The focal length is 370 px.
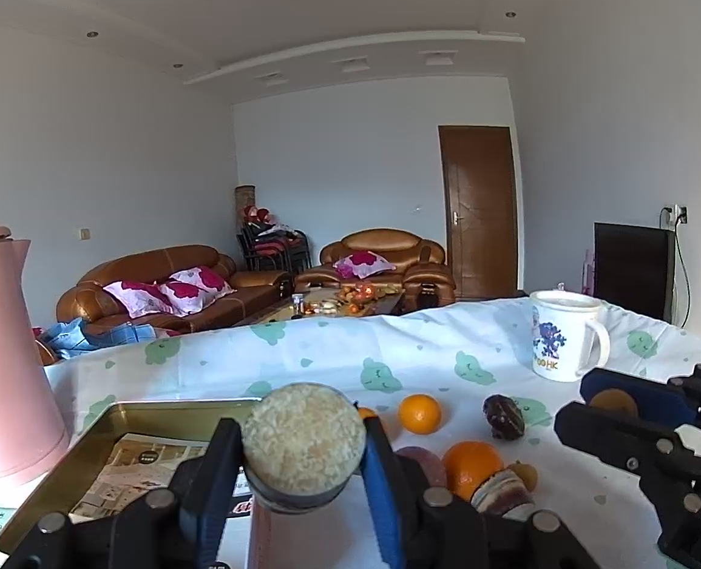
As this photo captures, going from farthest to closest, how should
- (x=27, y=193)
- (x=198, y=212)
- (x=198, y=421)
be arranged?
(x=198, y=212) → (x=27, y=193) → (x=198, y=421)

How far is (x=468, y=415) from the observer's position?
1.109ft

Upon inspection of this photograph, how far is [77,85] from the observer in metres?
2.128

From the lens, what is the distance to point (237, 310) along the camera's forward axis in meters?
2.724

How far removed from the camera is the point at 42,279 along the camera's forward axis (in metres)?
1.934

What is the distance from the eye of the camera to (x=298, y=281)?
364.3 cm

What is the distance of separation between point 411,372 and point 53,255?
2.734 m

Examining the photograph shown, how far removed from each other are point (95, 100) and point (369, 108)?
307.0cm

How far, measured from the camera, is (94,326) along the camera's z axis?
6.211 ft

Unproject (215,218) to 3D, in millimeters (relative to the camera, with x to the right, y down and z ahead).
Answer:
(-1557, -807, 4129)

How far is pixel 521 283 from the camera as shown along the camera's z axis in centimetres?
424.4

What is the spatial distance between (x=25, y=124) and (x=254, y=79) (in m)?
2.749

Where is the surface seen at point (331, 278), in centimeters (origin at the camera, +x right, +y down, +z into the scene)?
(-18.4, -6.1, 354.2)

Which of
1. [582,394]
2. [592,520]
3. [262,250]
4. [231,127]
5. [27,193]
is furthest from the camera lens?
[231,127]

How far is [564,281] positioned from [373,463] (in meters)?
3.508

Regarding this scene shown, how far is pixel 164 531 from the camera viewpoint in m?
0.059

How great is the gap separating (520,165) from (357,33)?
7.761 ft

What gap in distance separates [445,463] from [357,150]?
4.471m

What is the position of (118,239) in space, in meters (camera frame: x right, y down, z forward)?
(-1.936, -0.438, 2.696)

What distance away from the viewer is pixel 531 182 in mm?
3698

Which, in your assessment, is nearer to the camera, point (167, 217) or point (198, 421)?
point (198, 421)

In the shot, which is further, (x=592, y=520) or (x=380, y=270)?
(x=380, y=270)

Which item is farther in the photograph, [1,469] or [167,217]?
[167,217]
